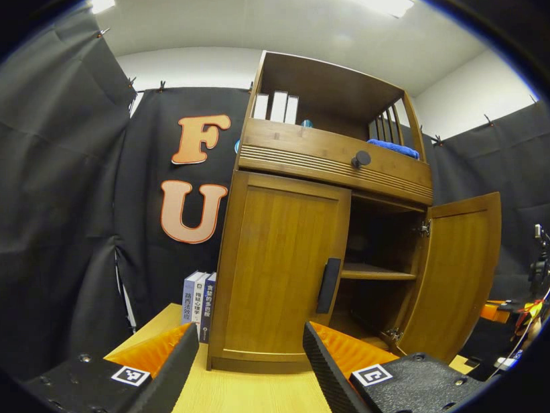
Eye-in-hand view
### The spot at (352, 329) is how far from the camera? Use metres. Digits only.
0.663

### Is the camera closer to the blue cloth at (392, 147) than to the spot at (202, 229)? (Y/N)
Y.

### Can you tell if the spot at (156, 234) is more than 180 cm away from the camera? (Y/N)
N.

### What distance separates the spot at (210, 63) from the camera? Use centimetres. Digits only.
134.7

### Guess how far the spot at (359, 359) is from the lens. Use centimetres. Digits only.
8.4

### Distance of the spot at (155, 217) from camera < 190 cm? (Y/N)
Y.

